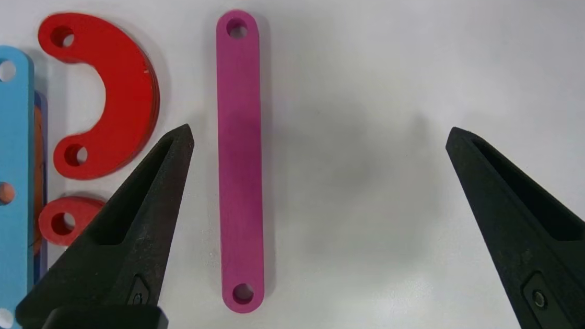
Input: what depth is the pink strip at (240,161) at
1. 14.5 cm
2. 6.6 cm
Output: 1.
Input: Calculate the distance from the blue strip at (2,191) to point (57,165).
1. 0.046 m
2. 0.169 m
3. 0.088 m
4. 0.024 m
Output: 4.
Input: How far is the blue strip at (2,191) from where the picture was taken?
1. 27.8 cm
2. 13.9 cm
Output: 2.
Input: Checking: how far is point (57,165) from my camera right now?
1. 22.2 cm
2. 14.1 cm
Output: 2.
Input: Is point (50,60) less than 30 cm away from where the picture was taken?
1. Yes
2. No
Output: 1.
